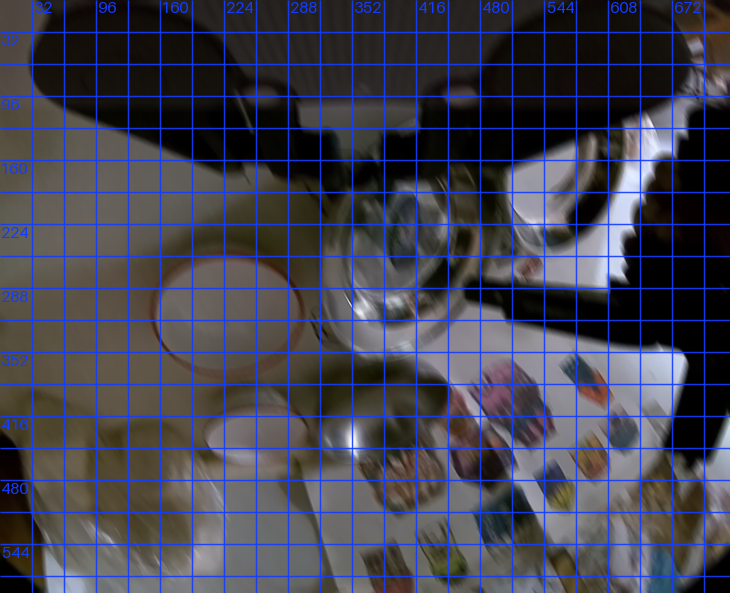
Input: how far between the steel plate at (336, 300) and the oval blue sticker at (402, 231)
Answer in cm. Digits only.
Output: 5.7
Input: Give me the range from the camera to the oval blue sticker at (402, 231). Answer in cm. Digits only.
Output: 19.2
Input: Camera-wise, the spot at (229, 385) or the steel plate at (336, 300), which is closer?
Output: steel plate at (336, 300)
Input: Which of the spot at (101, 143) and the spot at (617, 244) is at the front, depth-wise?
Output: spot at (101, 143)
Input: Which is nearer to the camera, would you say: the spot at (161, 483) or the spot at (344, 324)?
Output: spot at (344, 324)
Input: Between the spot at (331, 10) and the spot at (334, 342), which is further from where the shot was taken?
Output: spot at (334, 342)
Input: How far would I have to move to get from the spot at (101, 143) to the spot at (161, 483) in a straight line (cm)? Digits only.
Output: 26.2
